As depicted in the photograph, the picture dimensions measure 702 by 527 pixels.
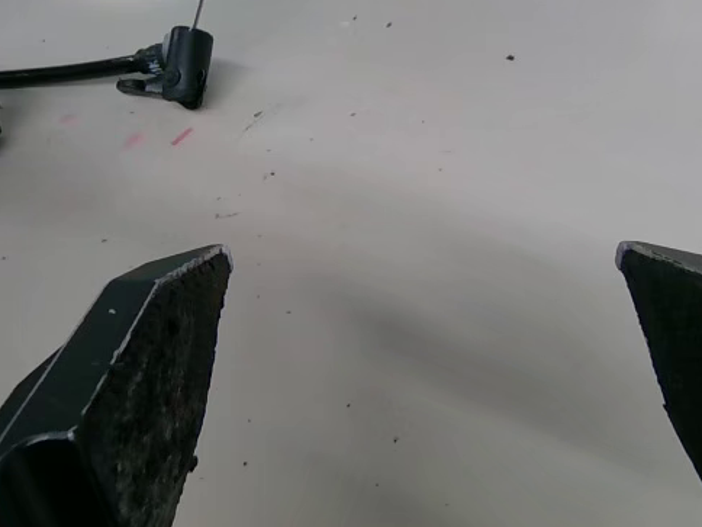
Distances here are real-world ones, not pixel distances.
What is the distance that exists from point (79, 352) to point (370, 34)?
23.4cm

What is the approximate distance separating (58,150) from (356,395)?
0.530ft

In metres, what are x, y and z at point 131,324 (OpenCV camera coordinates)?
(-0.026, 0.007, 0.068)

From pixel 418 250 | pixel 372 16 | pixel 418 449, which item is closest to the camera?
pixel 418 449

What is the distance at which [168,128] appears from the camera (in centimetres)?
22.8

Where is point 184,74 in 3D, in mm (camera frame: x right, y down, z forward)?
(-66, -75, 220)

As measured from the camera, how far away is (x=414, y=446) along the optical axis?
13.4cm

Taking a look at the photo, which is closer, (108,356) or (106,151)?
(108,356)

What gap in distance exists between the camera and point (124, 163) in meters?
0.218

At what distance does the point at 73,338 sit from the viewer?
0.067 metres

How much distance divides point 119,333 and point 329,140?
0.532ft

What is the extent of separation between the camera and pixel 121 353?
0.213 feet

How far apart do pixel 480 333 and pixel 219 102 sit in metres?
0.151

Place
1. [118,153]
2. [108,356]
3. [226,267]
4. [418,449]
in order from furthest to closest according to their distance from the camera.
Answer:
[118,153] → [418,449] → [226,267] → [108,356]

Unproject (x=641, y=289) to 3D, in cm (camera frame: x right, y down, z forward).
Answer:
(4.8, 0.4, 9.3)

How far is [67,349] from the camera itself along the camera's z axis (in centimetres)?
6.6

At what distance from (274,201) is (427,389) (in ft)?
0.295

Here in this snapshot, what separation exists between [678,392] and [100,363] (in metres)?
0.079

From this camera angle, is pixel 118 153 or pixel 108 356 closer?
pixel 108 356

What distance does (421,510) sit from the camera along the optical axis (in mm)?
121

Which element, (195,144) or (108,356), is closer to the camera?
(108,356)

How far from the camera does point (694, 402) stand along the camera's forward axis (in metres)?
0.079

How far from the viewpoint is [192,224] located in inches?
7.70
